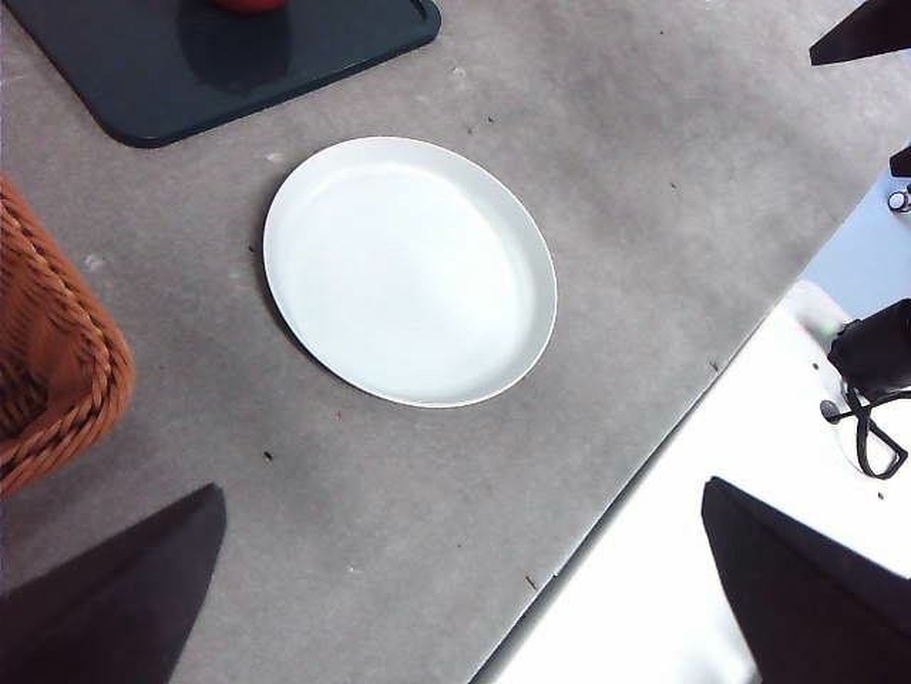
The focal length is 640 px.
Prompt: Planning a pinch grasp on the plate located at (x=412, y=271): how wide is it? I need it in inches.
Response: 7.4

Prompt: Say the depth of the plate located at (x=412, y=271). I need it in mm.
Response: 411

